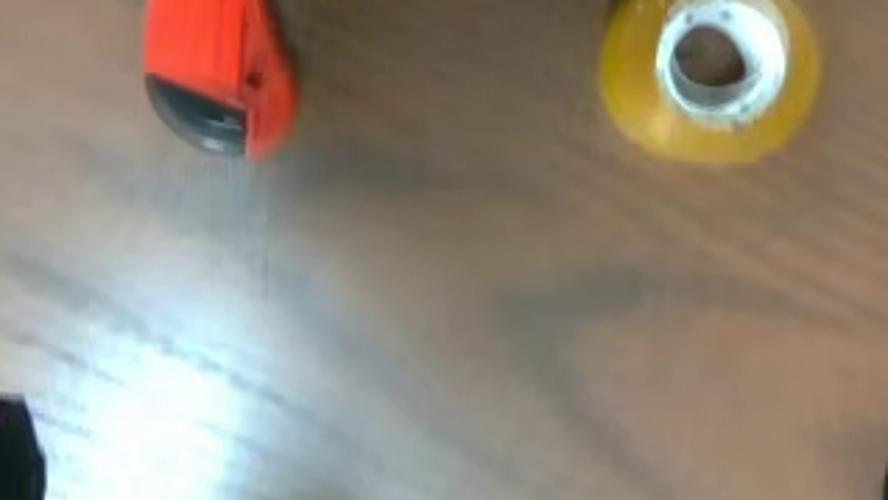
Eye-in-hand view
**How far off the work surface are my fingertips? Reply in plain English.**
The fingertips are 15.3 cm off the work surface.

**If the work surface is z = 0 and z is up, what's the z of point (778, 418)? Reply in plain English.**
Measured up from the work surface, point (778, 418) is at 0.0 cm.

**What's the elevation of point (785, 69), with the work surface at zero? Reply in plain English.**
Point (785, 69) is 2.0 cm above the work surface.

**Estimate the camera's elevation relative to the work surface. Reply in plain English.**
The lens's height over the work surface is 24.8 cm.

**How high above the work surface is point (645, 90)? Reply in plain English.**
Measured up from the work surface, point (645, 90) is at 1.9 cm.

